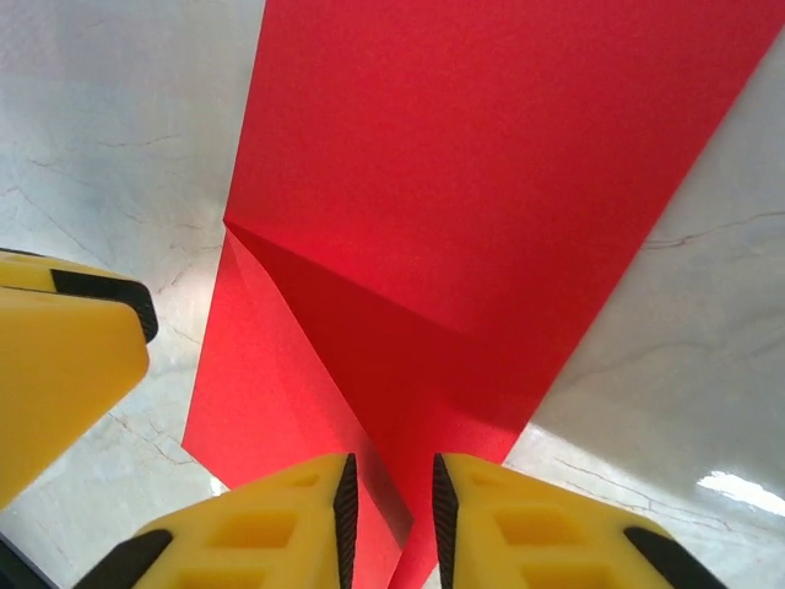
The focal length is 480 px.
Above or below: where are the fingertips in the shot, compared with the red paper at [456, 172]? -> below
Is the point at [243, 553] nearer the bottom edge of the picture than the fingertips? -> yes
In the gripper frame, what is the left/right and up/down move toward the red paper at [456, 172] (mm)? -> 13 mm right, 52 mm up
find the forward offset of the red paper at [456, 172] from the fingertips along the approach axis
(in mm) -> 32 mm
